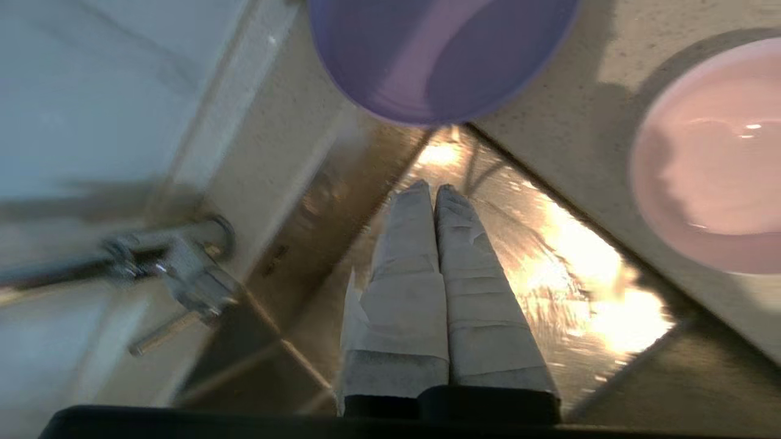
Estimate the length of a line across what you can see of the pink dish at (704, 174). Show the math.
Real span ≈ 13.0 cm
Endpoints: (704, 61), (704, 264)
Span in the image = 264 − 61 = 203 px
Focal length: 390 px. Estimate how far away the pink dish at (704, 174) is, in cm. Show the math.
Depth = focal length × real span ÷ span in the image = 390 × 13.0 ÷ 203 = 25.0 cm
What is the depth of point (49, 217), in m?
0.315
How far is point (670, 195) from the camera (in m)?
0.263
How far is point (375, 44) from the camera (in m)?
0.314
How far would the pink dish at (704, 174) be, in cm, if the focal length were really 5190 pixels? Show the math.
Depth = focal length × real span ÷ span in the image = 5190 × 13.0 ÷ 203 = 332.4 cm
